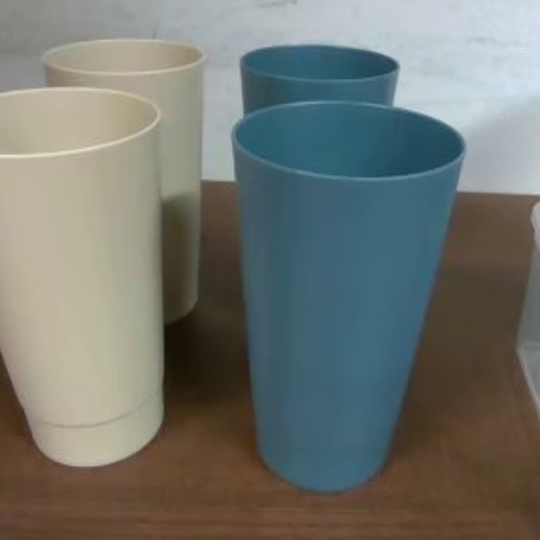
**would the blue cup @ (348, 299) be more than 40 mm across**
Yep

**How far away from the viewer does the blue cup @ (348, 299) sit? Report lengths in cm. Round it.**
23 cm

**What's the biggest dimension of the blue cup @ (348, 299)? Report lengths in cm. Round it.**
18 cm

